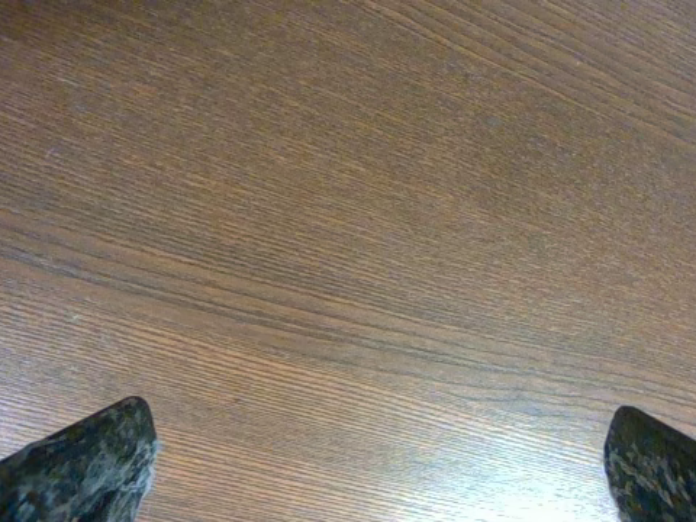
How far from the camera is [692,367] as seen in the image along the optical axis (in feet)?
0.85

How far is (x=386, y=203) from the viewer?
0.24m

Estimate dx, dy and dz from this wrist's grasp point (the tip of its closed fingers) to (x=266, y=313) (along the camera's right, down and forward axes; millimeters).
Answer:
(-47, -8, 137)

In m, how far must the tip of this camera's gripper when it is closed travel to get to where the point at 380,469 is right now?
0.16

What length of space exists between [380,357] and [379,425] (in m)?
0.04

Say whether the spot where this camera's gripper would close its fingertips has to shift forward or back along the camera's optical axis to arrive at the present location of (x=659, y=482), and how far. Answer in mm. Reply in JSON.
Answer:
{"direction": "back", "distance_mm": 20}

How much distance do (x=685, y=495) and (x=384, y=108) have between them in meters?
0.20

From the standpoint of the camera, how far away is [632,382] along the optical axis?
0.26 m

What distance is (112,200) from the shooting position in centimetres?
22.3

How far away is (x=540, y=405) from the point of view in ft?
0.82

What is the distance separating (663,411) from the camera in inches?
10.19

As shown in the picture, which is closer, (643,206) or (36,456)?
(36,456)

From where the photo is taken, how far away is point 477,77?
240 mm

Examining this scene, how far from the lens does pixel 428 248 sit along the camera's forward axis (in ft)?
0.79

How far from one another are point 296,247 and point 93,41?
0.420 ft

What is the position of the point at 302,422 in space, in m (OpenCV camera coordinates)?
(-0.022, 0.080, 0.236)

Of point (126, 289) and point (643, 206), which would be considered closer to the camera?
point (126, 289)

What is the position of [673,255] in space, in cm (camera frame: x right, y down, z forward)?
(18.9, -0.3, 25.6)

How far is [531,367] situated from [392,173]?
5.07 inches

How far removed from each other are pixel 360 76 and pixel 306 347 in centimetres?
13.6

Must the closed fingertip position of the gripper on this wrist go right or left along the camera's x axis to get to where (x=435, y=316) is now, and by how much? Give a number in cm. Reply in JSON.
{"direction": "right", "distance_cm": 3.8}

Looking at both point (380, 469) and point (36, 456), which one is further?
point (380, 469)

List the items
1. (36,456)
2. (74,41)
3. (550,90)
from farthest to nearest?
(550,90) → (74,41) → (36,456)

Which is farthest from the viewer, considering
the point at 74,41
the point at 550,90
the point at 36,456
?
the point at 550,90

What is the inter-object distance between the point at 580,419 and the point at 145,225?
0.815 feet

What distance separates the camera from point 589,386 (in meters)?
0.25

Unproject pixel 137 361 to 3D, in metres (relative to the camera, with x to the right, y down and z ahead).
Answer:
(-0.097, 0.047, 0.226)
